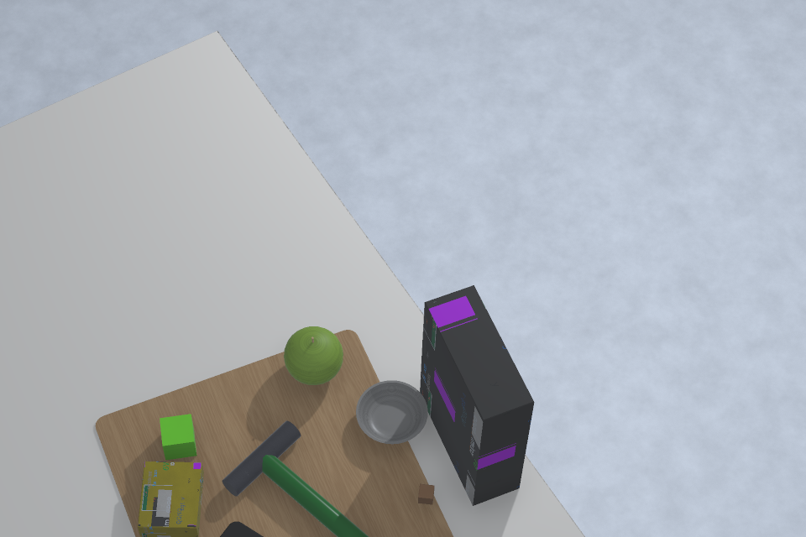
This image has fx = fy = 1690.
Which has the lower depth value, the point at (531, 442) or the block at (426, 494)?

The nearer one is the block at (426, 494).

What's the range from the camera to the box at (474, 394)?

Approximately 189 cm.

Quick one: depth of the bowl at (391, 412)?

Estimated at 212 cm.

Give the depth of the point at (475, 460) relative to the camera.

About 197 cm from the camera.

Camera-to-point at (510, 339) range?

It's about 322 cm away.

